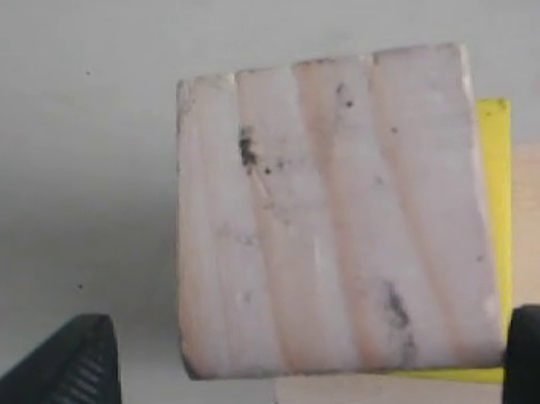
What lateral offset separates the big pale block @ (337, 231) from the gripper's fingertips (m)?
0.004 right
To aim at the big pale block @ (337, 231), must I shift up or down in what my camera sees?
up
